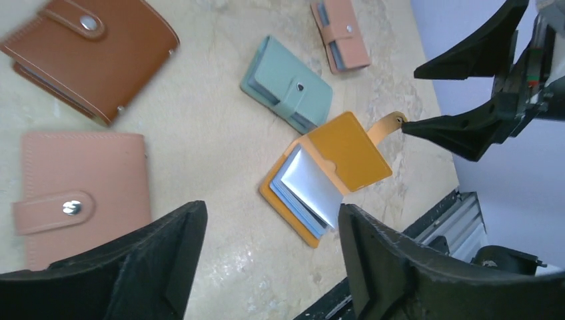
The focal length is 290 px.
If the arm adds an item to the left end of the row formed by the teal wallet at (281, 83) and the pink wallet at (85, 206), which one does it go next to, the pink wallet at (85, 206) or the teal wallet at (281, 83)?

The pink wallet

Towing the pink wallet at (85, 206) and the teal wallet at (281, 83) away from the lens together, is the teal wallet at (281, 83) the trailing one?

No

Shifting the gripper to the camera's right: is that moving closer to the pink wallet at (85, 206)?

No

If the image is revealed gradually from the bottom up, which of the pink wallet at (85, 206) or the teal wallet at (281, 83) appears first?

The pink wallet

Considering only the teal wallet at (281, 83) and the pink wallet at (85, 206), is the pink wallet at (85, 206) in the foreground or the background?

The foreground

